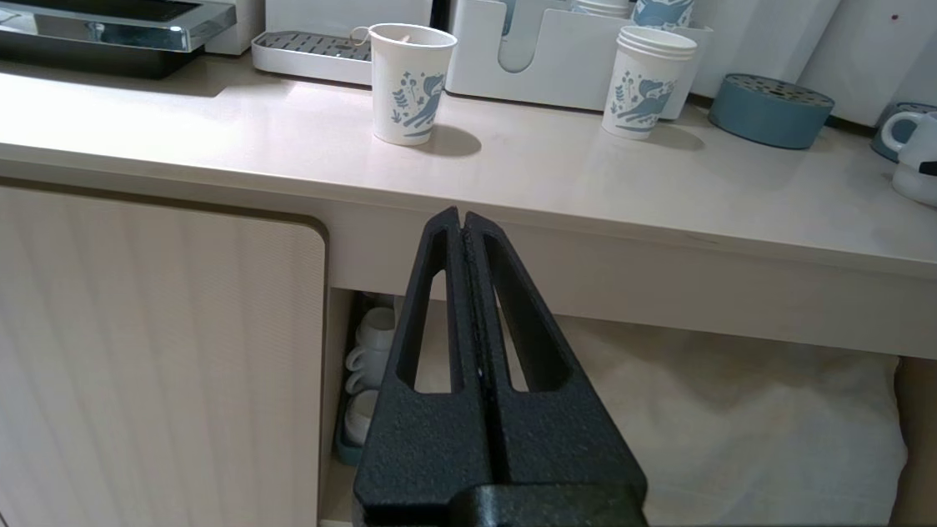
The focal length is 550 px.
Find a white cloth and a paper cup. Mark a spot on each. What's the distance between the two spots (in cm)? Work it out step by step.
White cloth: pixel (757, 419), depth ~ 68.8 cm
Paper cup: pixel (412, 47), depth ~ 42.7 cm
Gap in the image plane ~ 57.8 cm
Depth gap = 68.8 - 42.7 = 26.1 cm
Distance = sqrt(gap in the image plane**2 + depth gap**2) = sqrt(57.8**2 + 26.1**2) = 63.4 cm
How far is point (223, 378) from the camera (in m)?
0.52
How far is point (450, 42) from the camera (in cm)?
46.6
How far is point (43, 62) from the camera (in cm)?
53.2
